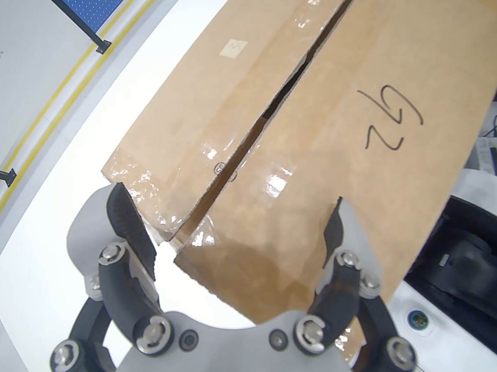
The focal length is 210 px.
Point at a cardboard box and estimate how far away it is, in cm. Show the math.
Location: (379, 124)
Edge pixels: (287, 98), (444, 204)
Apparent size = √((444 - 287)² + (204 - 98)²) = 189 px
Real size ≈ 11.8 cm
Depth = focal length · real size / apparent size = 210 · 11.8 / 189 = 13.1 cm
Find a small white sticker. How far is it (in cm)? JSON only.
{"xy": [234, 46], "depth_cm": 16.6}
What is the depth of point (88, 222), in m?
0.082
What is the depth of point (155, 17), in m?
1.792
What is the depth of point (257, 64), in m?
0.155
